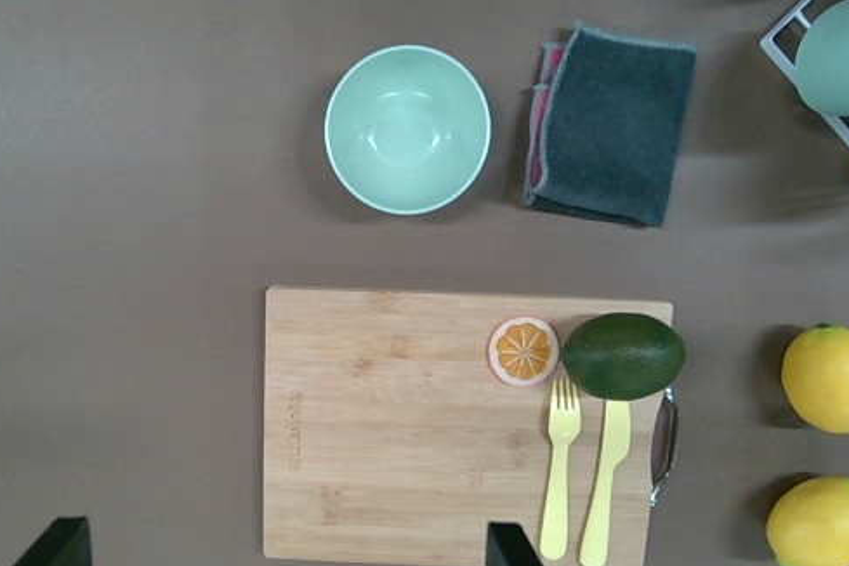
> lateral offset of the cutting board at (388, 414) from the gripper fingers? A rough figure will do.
5 cm to the right
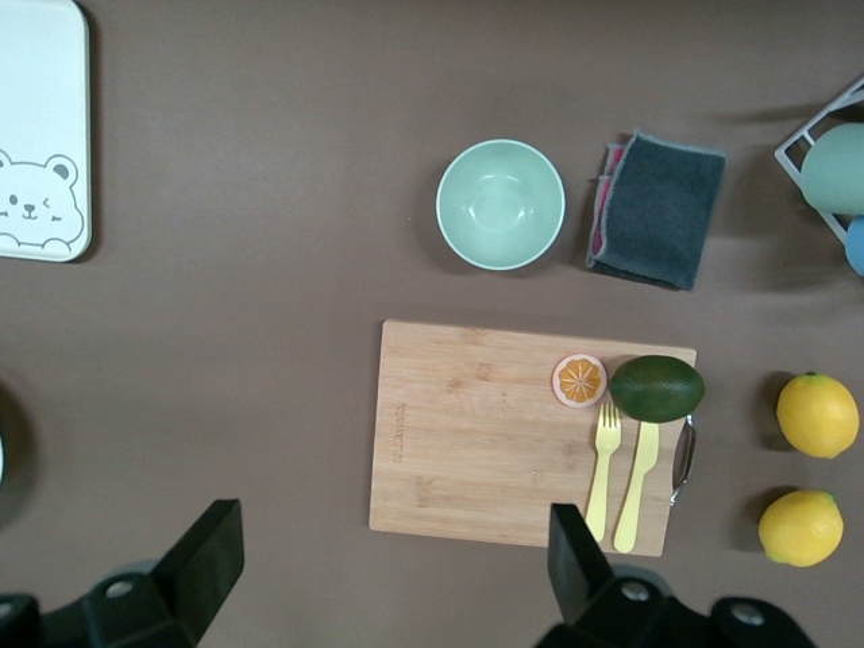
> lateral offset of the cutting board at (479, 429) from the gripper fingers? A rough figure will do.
6 cm to the right
